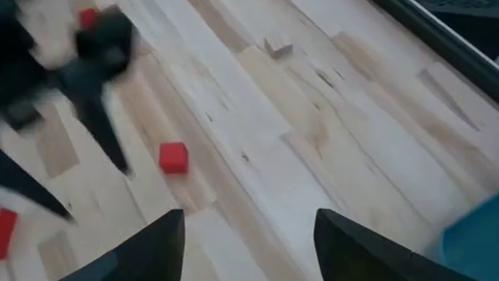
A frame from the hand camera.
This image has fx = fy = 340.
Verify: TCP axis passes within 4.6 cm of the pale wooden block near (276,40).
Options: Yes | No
No
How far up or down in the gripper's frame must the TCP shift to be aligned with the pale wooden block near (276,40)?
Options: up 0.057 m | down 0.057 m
up 0.057 m
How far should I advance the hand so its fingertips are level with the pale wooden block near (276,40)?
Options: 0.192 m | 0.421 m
0.421 m
